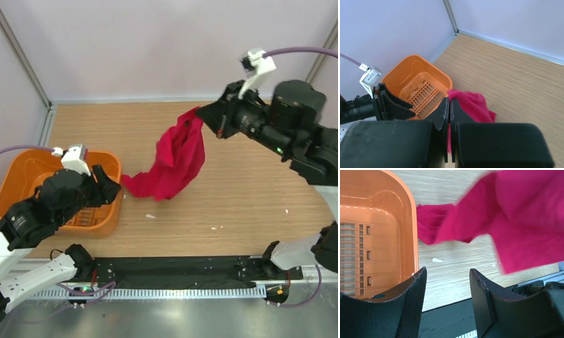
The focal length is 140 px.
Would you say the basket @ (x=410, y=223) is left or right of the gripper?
For the basket @ (x=410, y=223), it's left.
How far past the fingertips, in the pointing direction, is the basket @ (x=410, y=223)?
It's 0.128 metres.
